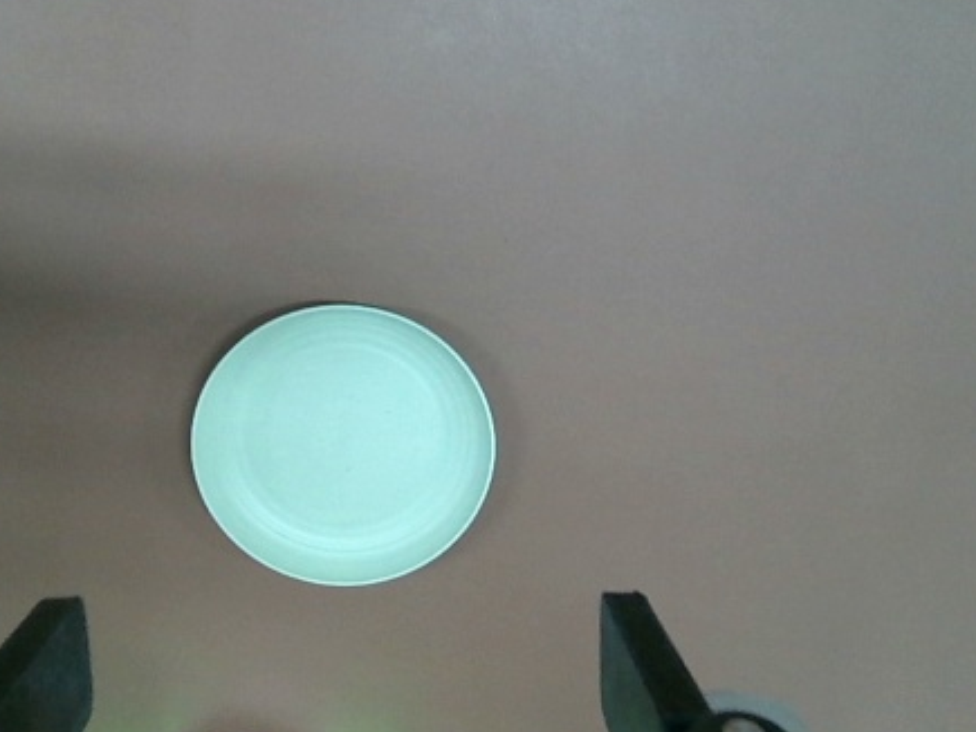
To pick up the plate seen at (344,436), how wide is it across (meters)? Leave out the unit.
0.223

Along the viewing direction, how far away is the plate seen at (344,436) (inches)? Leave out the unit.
25.8

